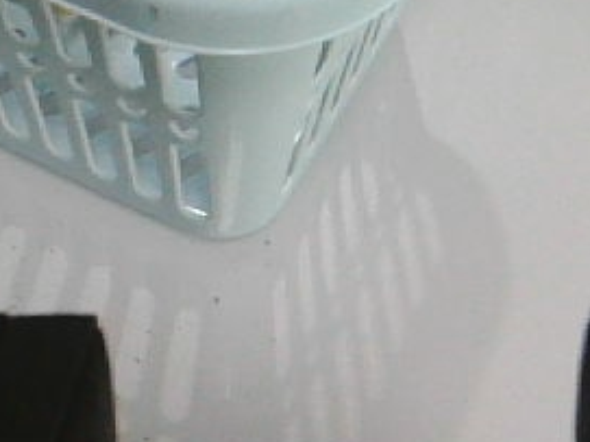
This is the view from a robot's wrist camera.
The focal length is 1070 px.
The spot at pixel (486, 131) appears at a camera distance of 47 cm.
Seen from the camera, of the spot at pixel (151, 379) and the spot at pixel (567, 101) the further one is the spot at pixel (567, 101).
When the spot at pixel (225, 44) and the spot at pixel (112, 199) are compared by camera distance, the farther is the spot at pixel (112, 199).
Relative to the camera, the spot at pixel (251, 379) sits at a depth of 40 cm.
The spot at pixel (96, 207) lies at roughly 43 cm from the camera.
